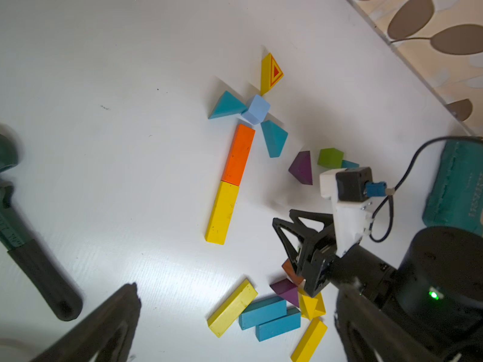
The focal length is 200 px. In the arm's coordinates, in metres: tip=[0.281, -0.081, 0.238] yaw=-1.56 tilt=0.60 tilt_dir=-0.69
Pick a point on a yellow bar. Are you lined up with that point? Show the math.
Yellow bar: at (243, 296)
Where the gripper would land if it went straight down: (177, 213)
Offset right in the picture ≈ 0.102 m
Offset up in the picture ≈ -0.135 m
Picture right, in the arm's axes = (cos(yaw), sin(yaw)) = (cos(-1.56), sin(-1.56)) = (0.011, -1.000)
Picture up, in the arm's axes = (-sin(yaw), cos(yaw)) = (1.000, 0.011)
Move = offset right × picture right + offset up × picture up = 0.102 × (0.011, -1.000) + (-0.135) × (1.000, 0.011) = (-0.134, -0.103) m
New position = tip + move = (0.281, -0.081) + (-0.134, -0.103) = (0.147, -0.184) m
Distance to move = √((-0.134)² + (-0.103)²) = 0.169 m
Lined up (within 0.02 m)? 0.169 ≥ 0.02, so no
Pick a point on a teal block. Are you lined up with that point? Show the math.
Teal block: at (263, 311)
Where the gripper would land if it went straight down: (177, 213)
Offset right in the picture ≈ 0.140 m
Offset up in the picture ≈ -0.168 m
Picture right, in the arm's axes = (cos(yaw), sin(yaw)) = (cos(-1.56), sin(-1.56)) = (0.011, -1.000)
Picture up, in the arm's axes = (-sin(yaw), cos(yaw)) = (1.000, 0.011)
Move = offset right × picture right + offset up × picture up = 0.140 × (0.011, -1.000) + (-0.168) × (1.000, 0.011) = (-0.166, -0.142) m
New position = tip + move = (0.281, -0.081) + (-0.166, -0.142) = (0.115, -0.223) m
Distance to move = √((-0.166)² + (-0.142)²) = 0.218 m
Lined up (within 0.02 m)? 0.218 ≥ 0.02, so no
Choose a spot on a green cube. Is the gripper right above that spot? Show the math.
Green cube: at (329, 156)
Where the gripper would land if it went straight down: (177, 213)
Offset right in the picture ≈ 0.266 m
Offset up in the picture ≈ 0.084 m
Picture right, in the arm's axes = (cos(yaw), sin(yaw)) = (cos(-1.56), sin(-1.56)) = (0.011, -1.000)
Picture up, in the arm's axes = (-sin(yaw), cos(yaw)) = (1.000, 0.011)
Move = offset right × picture right + offset up × picture up = 0.266 × (0.011, -1.000) + 0.084 × (1.000, 0.011) = (0.087, -0.265) m
New position = tip + move = (0.281, -0.081) + (0.087, -0.265) = (0.368, -0.346) m
Distance to move = √(0.087² + (-0.265)²) = 0.279 m
Lined up (within 0.02 m)? 0.279 ≥ 0.02, so no
